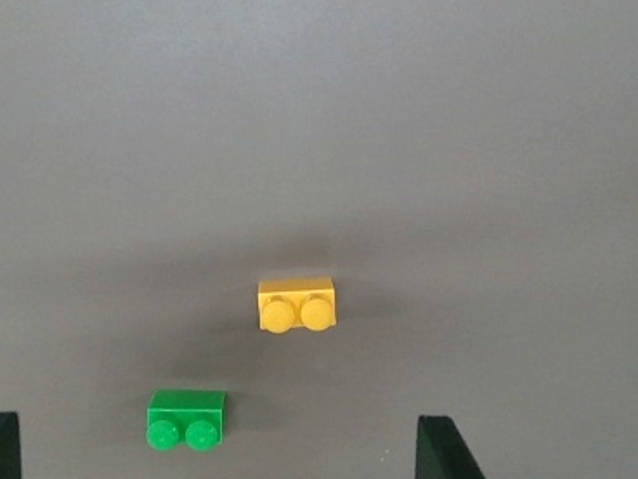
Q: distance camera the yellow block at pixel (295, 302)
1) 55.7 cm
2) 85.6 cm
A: 1
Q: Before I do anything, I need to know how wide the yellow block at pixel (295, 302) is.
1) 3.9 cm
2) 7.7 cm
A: 1
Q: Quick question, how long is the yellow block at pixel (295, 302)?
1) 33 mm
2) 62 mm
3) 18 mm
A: 2
